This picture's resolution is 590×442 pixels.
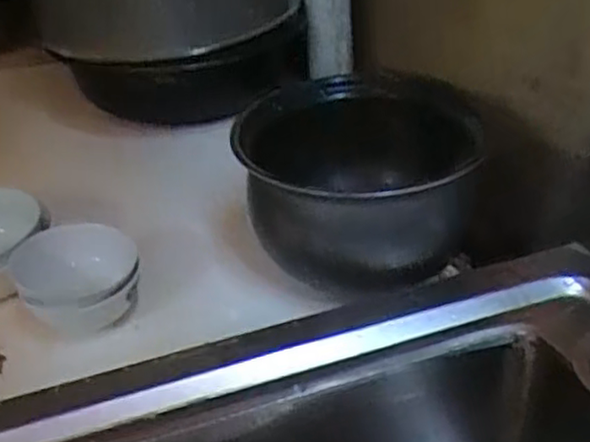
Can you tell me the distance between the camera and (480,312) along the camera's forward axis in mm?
550

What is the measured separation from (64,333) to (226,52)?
0.432 m

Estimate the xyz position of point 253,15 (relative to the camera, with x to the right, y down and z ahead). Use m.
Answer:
(-0.067, -0.333, 1.095)

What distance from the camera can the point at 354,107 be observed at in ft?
2.180

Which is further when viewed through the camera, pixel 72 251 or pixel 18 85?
pixel 18 85

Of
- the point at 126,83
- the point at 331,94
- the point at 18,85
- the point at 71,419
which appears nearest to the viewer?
the point at 71,419

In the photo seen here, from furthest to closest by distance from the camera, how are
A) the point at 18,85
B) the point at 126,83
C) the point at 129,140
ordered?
the point at 18,85 → the point at 129,140 → the point at 126,83

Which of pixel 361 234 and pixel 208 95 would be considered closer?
pixel 361 234

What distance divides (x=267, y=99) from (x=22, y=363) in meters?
0.345

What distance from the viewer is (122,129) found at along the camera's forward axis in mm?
1027

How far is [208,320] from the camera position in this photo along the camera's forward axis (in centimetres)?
66.1

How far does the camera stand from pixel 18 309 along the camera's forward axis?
65.3 centimetres

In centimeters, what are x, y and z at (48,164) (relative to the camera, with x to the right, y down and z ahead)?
(-42.8, -9.9, 115.5)

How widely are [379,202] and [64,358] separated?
1.073ft

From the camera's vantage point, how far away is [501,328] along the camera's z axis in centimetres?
53.4

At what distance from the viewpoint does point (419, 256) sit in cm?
59.4

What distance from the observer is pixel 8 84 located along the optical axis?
1.160 metres

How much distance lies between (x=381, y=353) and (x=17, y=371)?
0.333m

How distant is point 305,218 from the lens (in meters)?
0.560

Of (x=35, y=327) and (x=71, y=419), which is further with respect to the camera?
(x=35, y=327)

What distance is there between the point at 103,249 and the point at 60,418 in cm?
20.4

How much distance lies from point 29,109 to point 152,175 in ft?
0.851

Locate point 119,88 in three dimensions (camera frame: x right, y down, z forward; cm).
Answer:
(-25.2, -18.9, 95.9)
